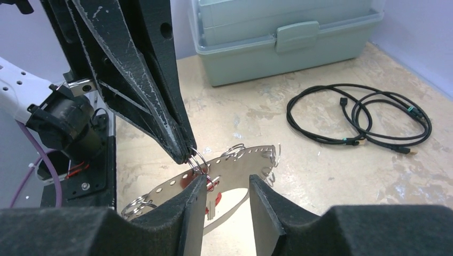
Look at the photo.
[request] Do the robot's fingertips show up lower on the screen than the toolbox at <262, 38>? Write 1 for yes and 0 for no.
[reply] 1
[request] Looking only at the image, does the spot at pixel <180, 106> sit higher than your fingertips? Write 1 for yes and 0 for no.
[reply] 1
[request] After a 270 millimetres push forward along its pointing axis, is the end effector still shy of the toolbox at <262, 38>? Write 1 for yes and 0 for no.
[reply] 1
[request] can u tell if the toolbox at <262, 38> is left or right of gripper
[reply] right
